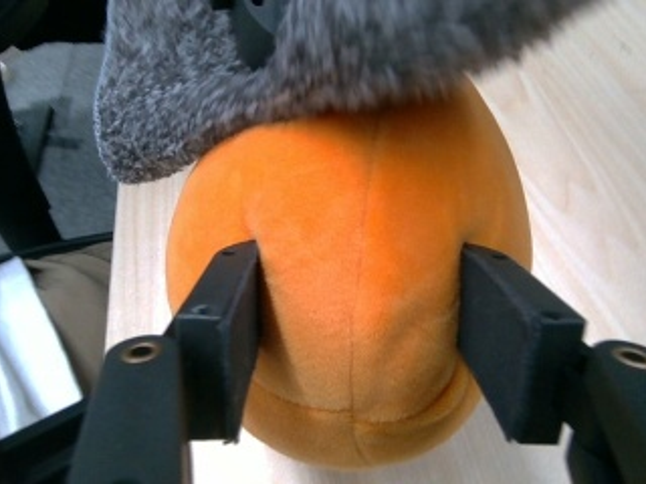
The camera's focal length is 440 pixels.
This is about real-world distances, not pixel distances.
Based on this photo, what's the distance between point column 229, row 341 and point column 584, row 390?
Point column 584, row 390 lies at a distance from point column 229, row 341 of about 0.056 m.
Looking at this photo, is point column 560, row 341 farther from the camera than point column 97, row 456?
yes
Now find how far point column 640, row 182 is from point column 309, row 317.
Going straight from point column 309, row 317 to point column 640, row 182 covers 0.238 m.
